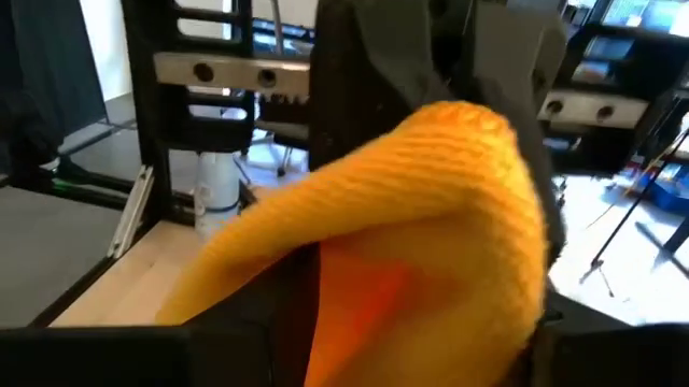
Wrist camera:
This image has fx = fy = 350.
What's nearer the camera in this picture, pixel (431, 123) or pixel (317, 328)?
pixel (431, 123)
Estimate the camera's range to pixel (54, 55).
87.5 in
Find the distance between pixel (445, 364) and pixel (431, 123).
1.9 in
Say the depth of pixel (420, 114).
2.8 in
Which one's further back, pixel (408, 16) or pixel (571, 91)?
pixel (571, 91)
